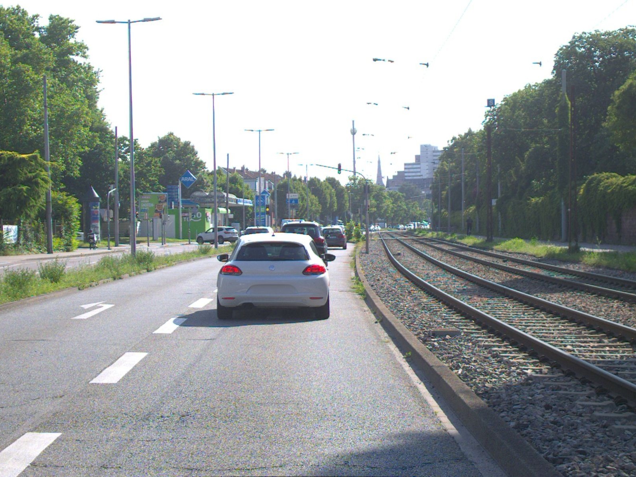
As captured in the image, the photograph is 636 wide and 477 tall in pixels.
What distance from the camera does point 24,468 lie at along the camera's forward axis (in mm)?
8595

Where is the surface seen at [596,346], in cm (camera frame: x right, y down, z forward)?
(346, 133, 1698)

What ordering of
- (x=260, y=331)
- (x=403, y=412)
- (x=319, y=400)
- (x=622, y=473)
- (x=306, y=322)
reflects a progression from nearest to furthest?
(x=622, y=473) → (x=403, y=412) → (x=319, y=400) → (x=260, y=331) → (x=306, y=322)

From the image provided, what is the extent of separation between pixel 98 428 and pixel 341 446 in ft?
6.38

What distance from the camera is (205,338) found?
61.5 ft

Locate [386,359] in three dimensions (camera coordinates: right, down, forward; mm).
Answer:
(798, 1393, 15771)

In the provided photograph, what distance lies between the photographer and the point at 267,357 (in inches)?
626

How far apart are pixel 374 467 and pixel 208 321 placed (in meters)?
13.5

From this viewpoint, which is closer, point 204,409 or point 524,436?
point 524,436

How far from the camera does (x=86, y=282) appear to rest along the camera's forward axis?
33502 mm

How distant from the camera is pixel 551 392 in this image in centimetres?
1176

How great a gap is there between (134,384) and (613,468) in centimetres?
630

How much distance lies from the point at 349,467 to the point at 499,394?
9.71ft

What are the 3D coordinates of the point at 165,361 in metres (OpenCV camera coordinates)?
(-1.75, 1.40, 15.56)

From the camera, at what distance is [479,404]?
10.9m

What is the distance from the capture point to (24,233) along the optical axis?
76107mm

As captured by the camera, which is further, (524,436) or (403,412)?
(403,412)

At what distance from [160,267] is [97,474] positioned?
3731cm

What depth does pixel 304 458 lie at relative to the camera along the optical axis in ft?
29.7

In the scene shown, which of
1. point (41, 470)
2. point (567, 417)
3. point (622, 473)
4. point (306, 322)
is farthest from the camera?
point (306, 322)

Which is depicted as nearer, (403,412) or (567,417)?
(567,417)

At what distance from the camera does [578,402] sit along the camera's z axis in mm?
10853

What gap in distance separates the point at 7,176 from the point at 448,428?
71900 millimetres
